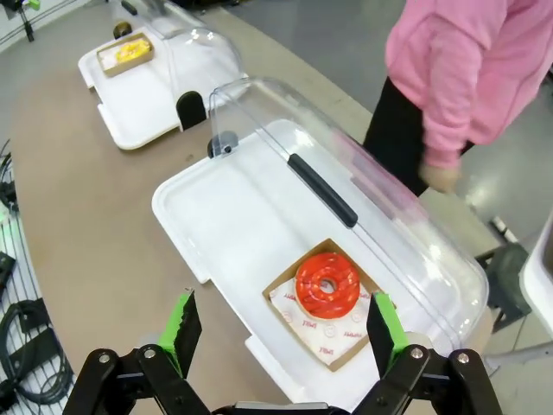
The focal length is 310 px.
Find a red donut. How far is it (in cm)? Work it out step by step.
Pixel: (329, 268)
Edges: (327, 252), (327, 318)
Apparent size = 318 − 252 = 66 px
Physical size ≈ 9.1 cm
Distance from the camera = focal length × physical size / apparent size = 310 × 9.1 / 66 = 42.7 cm
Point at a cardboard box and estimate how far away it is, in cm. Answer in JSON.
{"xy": [327, 245], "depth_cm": 44.6}
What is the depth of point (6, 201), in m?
0.615
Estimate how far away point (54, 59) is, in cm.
115.4
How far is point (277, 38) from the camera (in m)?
2.241
